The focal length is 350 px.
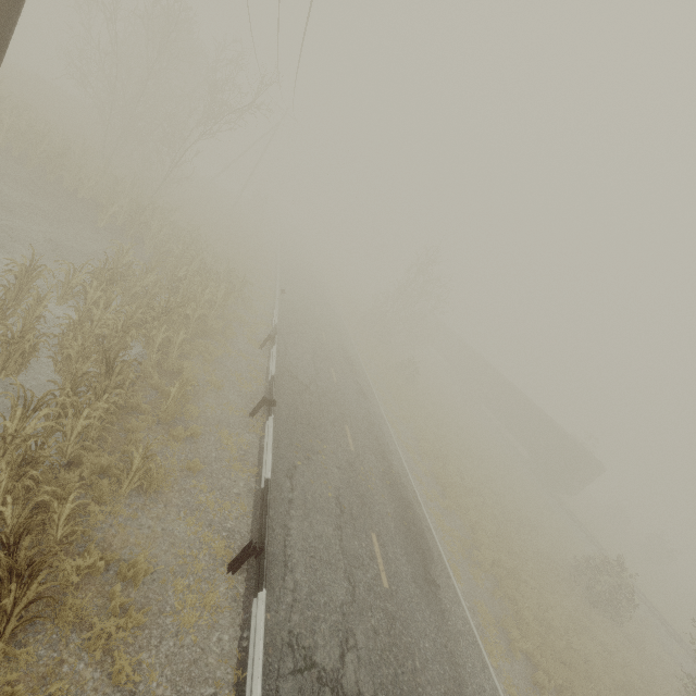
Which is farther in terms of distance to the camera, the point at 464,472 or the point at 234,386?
the point at 464,472

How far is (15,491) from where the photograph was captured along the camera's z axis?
16.5ft

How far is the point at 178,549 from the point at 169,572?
0.41m

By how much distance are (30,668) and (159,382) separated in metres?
6.16

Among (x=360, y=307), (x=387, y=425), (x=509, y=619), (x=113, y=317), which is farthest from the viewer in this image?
(x=360, y=307)

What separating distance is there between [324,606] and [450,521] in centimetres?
930

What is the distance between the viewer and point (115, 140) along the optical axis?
20938 millimetres

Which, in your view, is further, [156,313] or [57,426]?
[156,313]

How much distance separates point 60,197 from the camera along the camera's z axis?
14812 mm

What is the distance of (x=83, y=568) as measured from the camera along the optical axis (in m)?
5.23

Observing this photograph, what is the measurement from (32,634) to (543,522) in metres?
27.9

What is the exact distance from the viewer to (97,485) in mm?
6066

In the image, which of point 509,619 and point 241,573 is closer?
point 241,573

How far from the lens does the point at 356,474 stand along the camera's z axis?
40.0 ft

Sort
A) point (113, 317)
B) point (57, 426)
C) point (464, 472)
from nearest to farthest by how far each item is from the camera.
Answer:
point (57, 426) < point (113, 317) < point (464, 472)

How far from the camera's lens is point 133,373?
7.75 m

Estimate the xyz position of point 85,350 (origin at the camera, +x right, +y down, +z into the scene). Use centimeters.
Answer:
(-585, 6, 775)

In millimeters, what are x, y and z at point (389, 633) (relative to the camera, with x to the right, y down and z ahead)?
(944, 6434, 7844)

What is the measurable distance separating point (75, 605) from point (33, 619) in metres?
0.47

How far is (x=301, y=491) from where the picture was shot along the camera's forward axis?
9.72 metres

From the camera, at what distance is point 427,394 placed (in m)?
30.5
